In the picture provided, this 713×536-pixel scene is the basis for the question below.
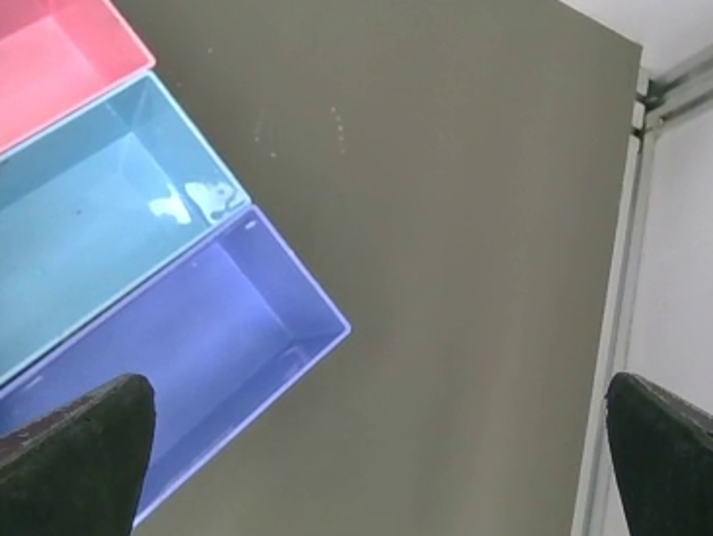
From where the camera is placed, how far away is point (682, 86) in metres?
0.566

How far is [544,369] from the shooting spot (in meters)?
0.473

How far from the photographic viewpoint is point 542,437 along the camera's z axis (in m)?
0.462

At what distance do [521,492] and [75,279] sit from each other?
0.277 m

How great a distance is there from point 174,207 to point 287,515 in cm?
17.1

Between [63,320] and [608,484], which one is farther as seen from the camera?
[608,484]

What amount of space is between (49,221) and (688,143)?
1.465 ft

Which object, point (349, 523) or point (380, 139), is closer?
point (349, 523)

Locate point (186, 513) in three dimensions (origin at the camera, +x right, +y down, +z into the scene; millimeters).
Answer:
(-84, 121, 378)

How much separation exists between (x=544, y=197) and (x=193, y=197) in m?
0.233

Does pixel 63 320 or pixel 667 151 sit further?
pixel 667 151

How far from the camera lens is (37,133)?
0.323m

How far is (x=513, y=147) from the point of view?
49.9 cm

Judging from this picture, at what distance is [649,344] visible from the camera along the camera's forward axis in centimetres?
53.1

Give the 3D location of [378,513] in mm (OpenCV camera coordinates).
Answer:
(13, 134, 414)

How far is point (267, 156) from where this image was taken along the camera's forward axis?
43.4cm

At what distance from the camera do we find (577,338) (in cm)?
48.7

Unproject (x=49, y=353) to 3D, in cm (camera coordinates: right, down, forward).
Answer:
(-12.3, 3.5, 31.1)

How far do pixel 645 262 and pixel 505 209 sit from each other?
14.7 centimetres

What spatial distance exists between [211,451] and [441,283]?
0.613 ft

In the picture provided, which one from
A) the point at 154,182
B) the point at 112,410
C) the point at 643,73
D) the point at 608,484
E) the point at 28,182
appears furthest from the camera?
the point at 643,73

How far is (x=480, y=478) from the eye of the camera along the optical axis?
1.446 ft

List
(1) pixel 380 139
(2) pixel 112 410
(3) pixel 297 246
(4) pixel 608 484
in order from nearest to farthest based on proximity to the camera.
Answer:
(2) pixel 112 410 → (3) pixel 297 246 → (1) pixel 380 139 → (4) pixel 608 484
